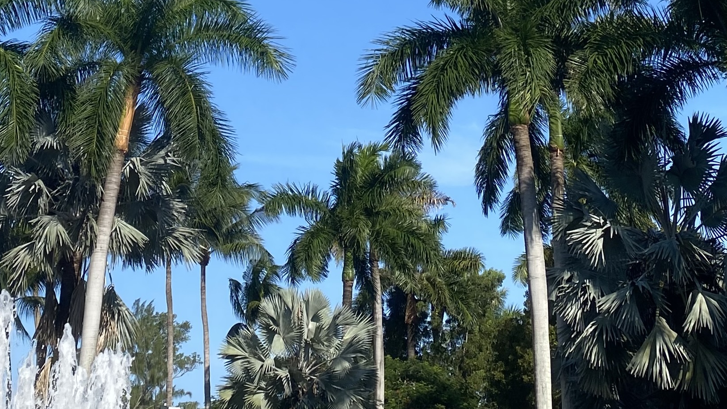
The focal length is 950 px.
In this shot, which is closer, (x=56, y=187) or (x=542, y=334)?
(x=542, y=334)

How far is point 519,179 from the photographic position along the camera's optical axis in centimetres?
2290

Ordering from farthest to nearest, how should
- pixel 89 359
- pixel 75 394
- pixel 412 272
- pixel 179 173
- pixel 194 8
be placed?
1. pixel 412 272
2. pixel 179 173
3. pixel 194 8
4. pixel 89 359
5. pixel 75 394

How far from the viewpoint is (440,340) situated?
5411cm

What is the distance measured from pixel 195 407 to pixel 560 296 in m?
58.5

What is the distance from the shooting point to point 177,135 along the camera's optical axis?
79.4 feet

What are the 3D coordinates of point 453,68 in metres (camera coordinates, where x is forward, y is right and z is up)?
(22.44, 2.12, 3.20)

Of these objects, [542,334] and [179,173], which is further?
[179,173]

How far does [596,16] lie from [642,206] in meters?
4.88

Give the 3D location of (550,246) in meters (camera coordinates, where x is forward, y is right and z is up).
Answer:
(35.22, 7.03, -1.57)

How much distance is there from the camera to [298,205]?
3938 centimetres

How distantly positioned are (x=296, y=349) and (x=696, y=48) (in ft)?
63.9

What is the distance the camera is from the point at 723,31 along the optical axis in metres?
19.3

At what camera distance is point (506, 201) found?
104ft

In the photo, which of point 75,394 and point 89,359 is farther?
point 89,359

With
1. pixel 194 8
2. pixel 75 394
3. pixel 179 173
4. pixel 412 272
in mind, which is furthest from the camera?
pixel 412 272

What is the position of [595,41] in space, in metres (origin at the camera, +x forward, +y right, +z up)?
(21.22, 5.21, 3.66)

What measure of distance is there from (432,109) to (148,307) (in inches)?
2077

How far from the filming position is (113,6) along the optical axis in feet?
80.8

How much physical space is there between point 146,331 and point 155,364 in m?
2.54

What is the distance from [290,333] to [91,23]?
1471 cm

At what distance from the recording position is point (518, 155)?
23.1m

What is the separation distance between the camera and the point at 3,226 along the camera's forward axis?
27.7 meters
